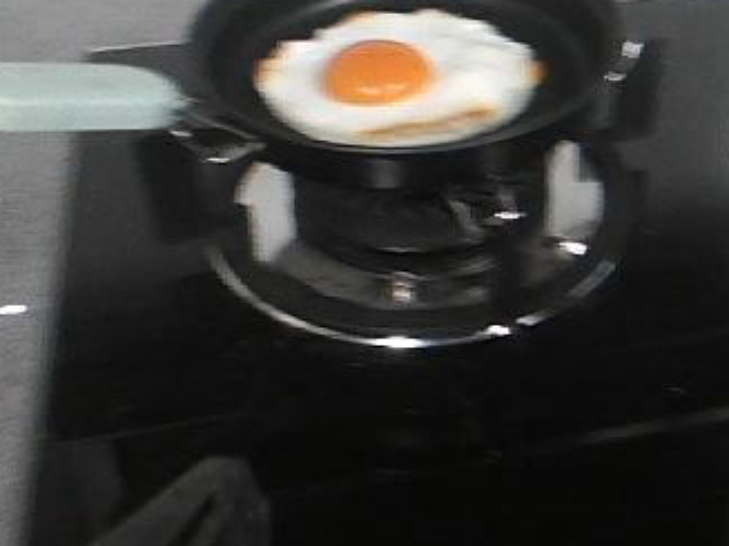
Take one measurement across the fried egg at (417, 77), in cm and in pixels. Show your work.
Actual span ≈ 10.9 cm
Edges: (255, 83), (540, 73)
Span in pixels = sqrt((540 - 255)^2 + (83 - 73)^2) = 285 px
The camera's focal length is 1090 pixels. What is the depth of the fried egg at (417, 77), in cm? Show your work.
Depth = focal length * actual span / span in pixels = 1090 * 10.9 / 285 = 41.7 cm
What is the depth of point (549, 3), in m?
0.452
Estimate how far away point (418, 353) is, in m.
0.402
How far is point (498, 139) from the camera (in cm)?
36.2
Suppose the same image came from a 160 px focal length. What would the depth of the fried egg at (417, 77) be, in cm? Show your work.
Depth = focal length * actual span / span in pixels = 160 * 10.9 / 285 = 6.1 cm
